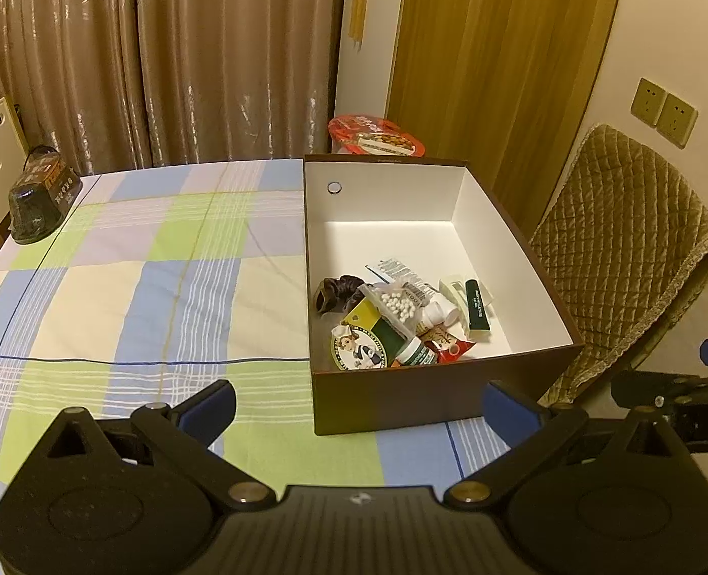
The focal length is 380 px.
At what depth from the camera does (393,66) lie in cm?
61.8

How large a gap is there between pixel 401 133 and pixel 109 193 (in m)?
0.548

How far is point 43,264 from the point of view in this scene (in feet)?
1.469

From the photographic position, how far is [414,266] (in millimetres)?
507

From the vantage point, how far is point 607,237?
637 mm

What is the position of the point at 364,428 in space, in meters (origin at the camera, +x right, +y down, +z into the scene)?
(0.010, 0.130, 0.332)

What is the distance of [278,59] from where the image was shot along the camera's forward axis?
1.238 metres

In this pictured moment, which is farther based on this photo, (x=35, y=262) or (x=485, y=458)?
(x=35, y=262)

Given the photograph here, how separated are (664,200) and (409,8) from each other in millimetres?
570

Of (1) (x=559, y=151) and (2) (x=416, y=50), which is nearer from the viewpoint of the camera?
(2) (x=416, y=50)

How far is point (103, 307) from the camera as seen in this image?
0.411 meters

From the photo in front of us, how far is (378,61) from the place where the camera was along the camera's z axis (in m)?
0.717

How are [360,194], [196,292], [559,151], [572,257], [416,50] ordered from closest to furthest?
1. [196,292]
2. [360,194]
3. [416,50]
4. [572,257]
5. [559,151]

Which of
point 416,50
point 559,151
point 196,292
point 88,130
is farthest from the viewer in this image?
point 88,130

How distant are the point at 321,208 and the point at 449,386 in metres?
0.339

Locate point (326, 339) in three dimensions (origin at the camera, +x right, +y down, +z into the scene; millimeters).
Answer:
(-28, 54, 387)

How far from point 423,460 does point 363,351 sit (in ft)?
0.393

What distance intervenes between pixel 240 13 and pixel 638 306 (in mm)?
1511

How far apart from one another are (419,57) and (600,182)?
448mm

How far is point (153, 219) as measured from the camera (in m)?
0.540

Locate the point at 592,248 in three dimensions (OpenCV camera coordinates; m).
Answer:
(0.499, -0.083, 0.680)

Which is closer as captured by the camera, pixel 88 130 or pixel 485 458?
pixel 485 458

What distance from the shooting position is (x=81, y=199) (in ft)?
1.862
